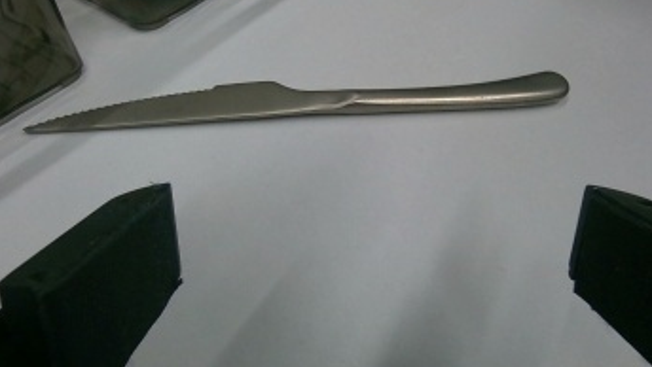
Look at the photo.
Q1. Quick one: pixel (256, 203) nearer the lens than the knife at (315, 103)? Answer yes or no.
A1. Yes.

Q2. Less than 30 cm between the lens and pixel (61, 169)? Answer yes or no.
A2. Yes.

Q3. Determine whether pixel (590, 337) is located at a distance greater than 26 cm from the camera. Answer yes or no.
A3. No.

